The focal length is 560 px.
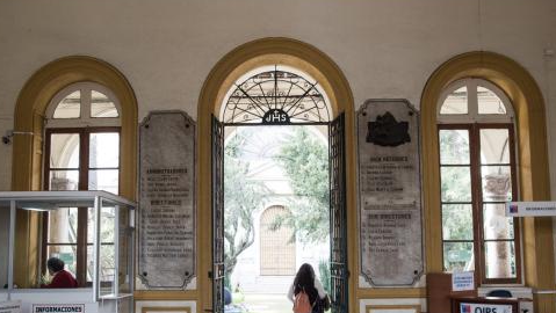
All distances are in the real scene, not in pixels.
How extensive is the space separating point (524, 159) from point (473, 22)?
2011mm

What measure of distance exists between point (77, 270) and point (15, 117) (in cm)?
224

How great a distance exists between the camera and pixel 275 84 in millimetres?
8159

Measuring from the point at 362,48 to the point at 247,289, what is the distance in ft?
52.3

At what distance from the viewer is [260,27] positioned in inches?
310

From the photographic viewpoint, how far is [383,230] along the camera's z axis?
291 inches

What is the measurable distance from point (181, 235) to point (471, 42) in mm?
4737

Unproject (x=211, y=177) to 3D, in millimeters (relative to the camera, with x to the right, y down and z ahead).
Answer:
(-885, 294, 7528)

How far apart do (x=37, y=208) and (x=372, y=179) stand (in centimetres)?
424

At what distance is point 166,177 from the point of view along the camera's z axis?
7.51m

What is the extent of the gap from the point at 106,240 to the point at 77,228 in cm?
44

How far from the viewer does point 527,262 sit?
7513 mm

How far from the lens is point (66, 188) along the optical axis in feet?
25.8

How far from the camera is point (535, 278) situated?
24.0ft

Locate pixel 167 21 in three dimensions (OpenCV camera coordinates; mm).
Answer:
(-1521, -1854, 7895)

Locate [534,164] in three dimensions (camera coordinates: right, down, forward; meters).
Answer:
(3.43, 0.11, 7.57)

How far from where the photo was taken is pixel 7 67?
307 inches

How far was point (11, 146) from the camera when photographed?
7606 mm
